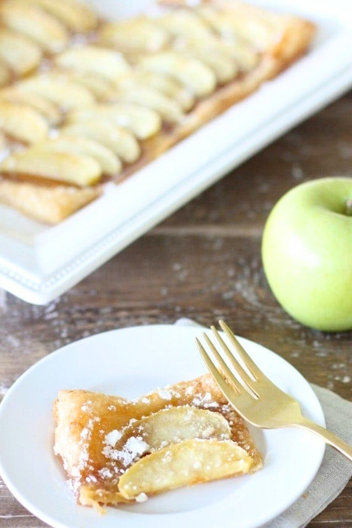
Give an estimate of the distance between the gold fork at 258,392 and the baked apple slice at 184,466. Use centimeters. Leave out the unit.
6.2

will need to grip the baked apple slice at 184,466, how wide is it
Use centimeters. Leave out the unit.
1.9

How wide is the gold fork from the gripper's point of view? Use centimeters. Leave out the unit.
2.2

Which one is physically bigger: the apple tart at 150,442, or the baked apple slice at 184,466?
apple tart

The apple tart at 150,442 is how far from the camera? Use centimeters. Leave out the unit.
53.2

